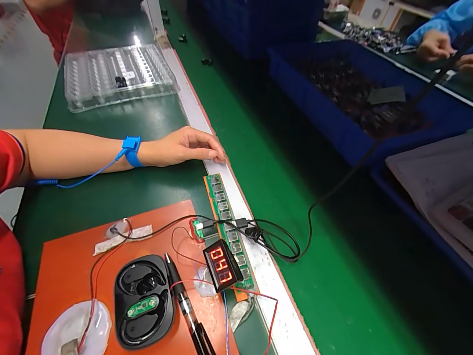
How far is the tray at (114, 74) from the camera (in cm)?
58.7
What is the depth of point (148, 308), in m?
0.22
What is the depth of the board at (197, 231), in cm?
30.3
